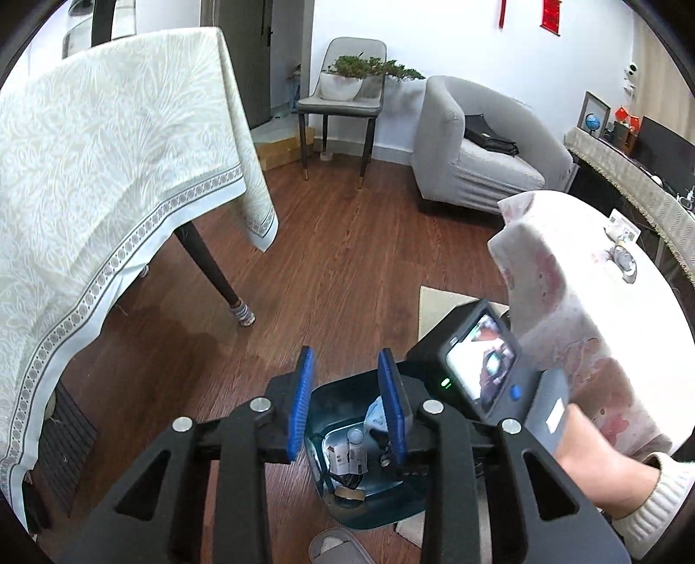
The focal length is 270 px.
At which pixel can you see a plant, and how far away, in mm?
(352, 96), 1110 mm

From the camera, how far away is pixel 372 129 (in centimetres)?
110.3

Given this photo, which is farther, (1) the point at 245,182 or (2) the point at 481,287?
(2) the point at 481,287

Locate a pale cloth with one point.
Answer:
(109,174)

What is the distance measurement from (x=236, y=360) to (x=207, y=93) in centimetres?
62.5

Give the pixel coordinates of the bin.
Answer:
(324, 406)

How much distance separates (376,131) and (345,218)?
82.0 cm

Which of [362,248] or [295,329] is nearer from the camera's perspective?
[295,329]

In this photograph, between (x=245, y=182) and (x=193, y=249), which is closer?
(x=245, y=182)

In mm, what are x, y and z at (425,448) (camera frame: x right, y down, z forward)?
(22, 45, 63)

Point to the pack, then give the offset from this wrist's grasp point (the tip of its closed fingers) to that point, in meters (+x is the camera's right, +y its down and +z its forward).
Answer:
[375, 414], offset (0.031, 0.098, 0.123)

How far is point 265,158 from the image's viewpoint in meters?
1.414

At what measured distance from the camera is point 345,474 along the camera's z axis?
1.542ft

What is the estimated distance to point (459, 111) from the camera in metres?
0.772

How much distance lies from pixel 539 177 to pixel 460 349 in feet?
4.134

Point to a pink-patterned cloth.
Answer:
(587,282)

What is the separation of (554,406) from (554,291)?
5.41 inches

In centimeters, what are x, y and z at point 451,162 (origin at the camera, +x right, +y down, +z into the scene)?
(43.0, -50.5, 93.4)

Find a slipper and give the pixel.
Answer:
[339,547]

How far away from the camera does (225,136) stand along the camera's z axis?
313 mm

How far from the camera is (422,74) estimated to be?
114.0 cm

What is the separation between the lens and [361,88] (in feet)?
3.910

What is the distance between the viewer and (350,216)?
1133 millimetres
